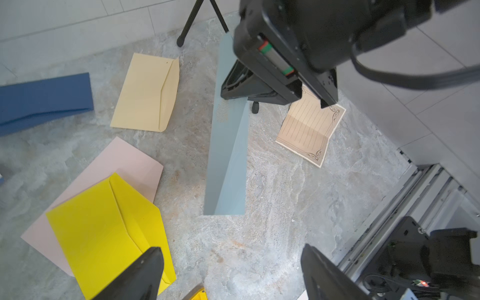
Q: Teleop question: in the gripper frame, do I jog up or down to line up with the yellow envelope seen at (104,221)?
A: For pointing at the yellow envelope seen at (104,221), the required vertical shift in the end effector's frame is down.
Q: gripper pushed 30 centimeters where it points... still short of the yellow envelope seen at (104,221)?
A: no
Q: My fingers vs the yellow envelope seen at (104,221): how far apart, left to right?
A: Laterally, the yellow envelope seen at (104,221) lies away from the gripper tips by 23.2 centimeters left.
